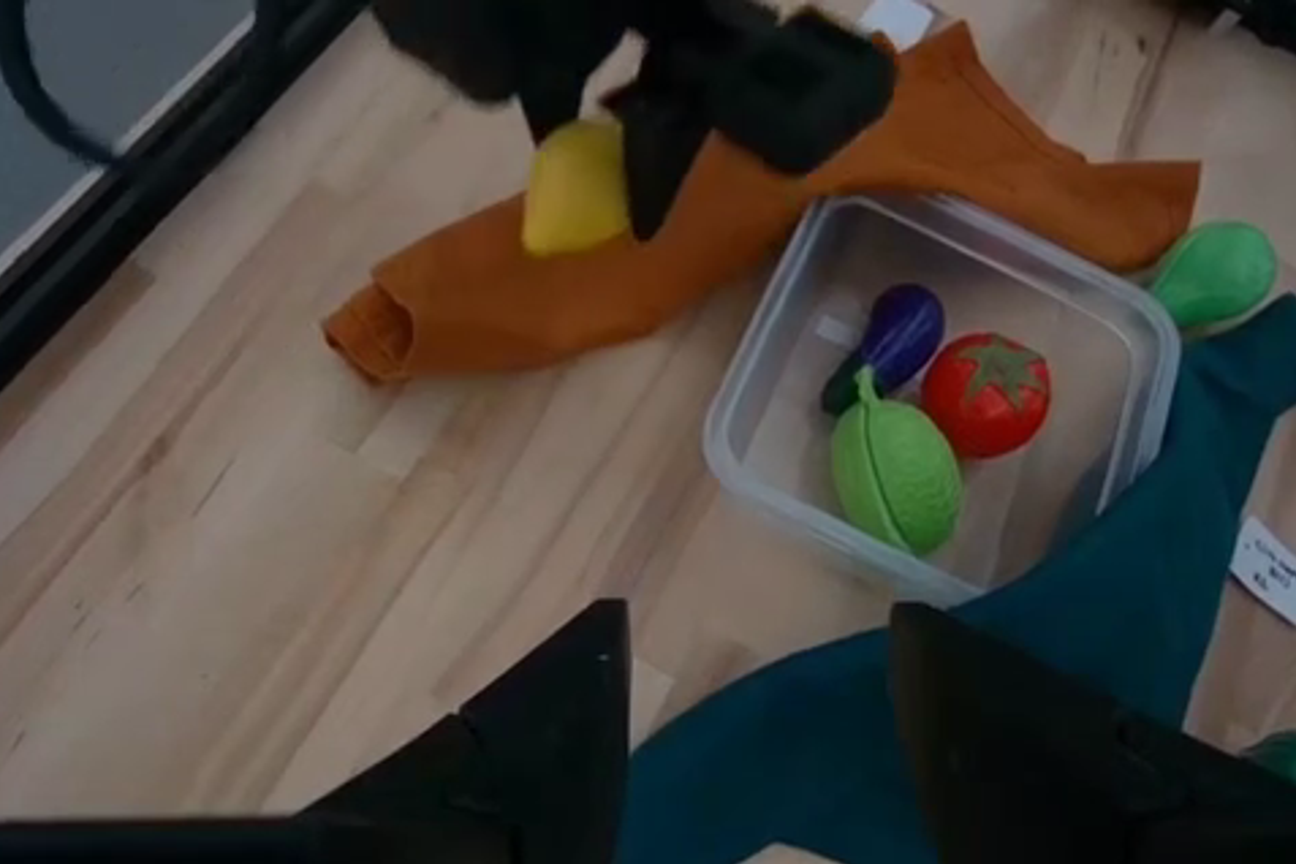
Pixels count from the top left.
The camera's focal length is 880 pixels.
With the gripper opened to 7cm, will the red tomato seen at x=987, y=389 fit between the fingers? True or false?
True.

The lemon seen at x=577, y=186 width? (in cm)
Around 3.5cm.

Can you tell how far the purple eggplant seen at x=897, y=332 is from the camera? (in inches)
Around 15.6in.

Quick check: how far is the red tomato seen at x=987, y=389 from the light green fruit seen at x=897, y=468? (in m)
Around 0.058m.

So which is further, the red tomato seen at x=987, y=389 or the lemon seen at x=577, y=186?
The red tomato.

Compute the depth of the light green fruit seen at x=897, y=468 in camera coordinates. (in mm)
Around 359mm.

